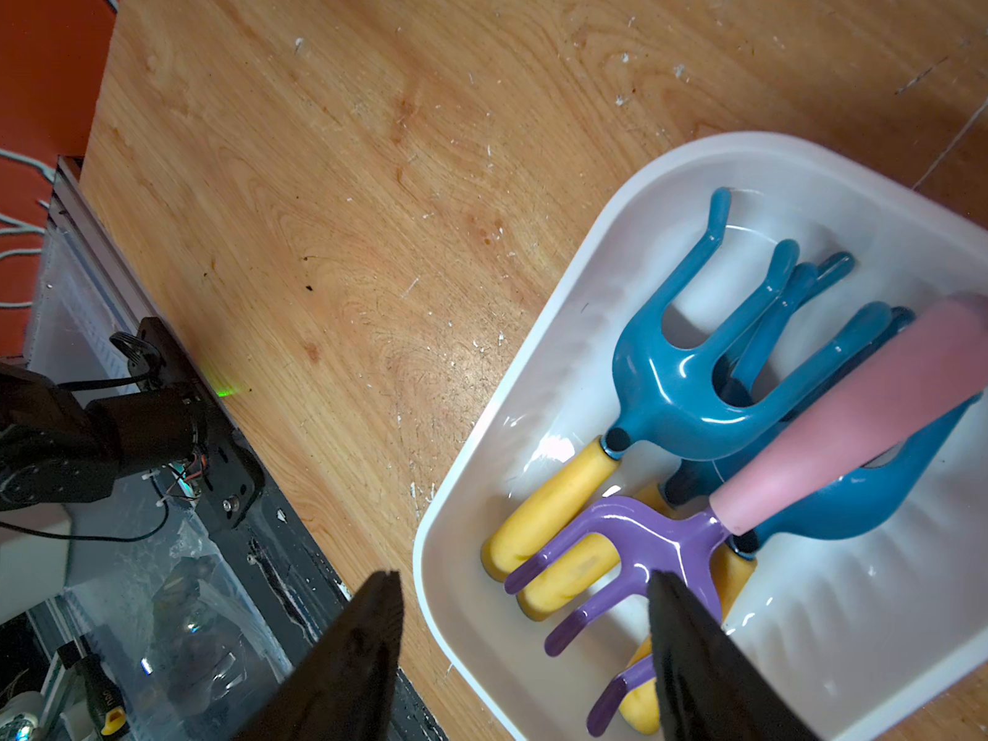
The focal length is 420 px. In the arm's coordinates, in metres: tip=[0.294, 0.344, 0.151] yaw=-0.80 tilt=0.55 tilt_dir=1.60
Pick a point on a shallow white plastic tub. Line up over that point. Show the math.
Shallow white plastic tub: pixel (864, 621)
Where the gripper would land: (636, 446)
Gap right in the image ≈ 0.090 m
Gap up in the image ≈ -0.045 m
Image right, in the arm's axes = (cos(yaw), sin(yaw)) = (cos(-0.80), sin(-0.80)) = (0.697, -0.717)
Image up, in the arm's axes = (-sin(yaw), cos(yaw)) = (0.717, 0.697)
Move = gap right · image right + gap up · image up = 0.090 · (0.697, -0.717) + (-0.045) · (0.717, 0.697) = (0.030, -0.096) m
Target = tip + move = (0.294, 0.344) + (0.030, -0.096) = (0.324, 0.248) m
Distance to move = √(0.030² + (-0.096)²) = 0.101 m
Lined up already (within 0.02 m)? 0.101 ≥ 0.02, so no
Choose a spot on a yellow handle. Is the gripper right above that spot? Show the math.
Yellow handle: pixel (555, 502)
Where the gripper would land: (636, 446)
Gap right in the image ≈ -0.036 m
Gap up in the image ≈ -0.028 m
Image right, in the arm's axes = (cos(yaw), sin(yaw)) = (cos(-0.80), sin(-0.80)) = (0.697, -0.717)
Image up, in the arm's axes = (-sin(yaw), cos(yaw)) = (0.717, 0.697)
Move = gap right · image right + gap up · image up = -0.036 · (0.697, -0.717) + (-0.028) · (0.717, 0.697) = (-0.045, 0.006) m
Target = tip + move = (0.294, 0.344) + (-0.045, 0.006) = (0.249, 0.350) m
Distance to move = √((-0.045)² + 0.006²) = 0.045 m
Lined up (within 0.02 m)? 0.045 ≥ 0.02, so no
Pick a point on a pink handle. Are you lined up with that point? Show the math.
Pink handle: pixel (962, 346)
Where the gripper would land: (636, 446)
Gap right in the image ≈ 0.102 m
Gap up in the image ≈ 0.053 m
Image right, in the arm's axes = (cos(yaw), sin(yaw)) = (cos(-0.80), sin(-0.80)) = (0.697, -0.717)
Image up, in the arm's axes = (-sin(yaw), cos(yaw)) = (0.717, 0.697)
Move = gap right · image right + gap up · image up = 0.102 · (0.697, -0.717) + 0.053 · (0.717, 0.697) = (0.109, -0.036) m
Target = tip + move = (0.294, 0.344) + (0.109, -0.036) = (0.403, 0.308) m
Distance to move = √(0.109² + (-0.036)²) = 0.115 m
Lined up (within 0.02 m)? 0.115 ≥ 0.02, so no
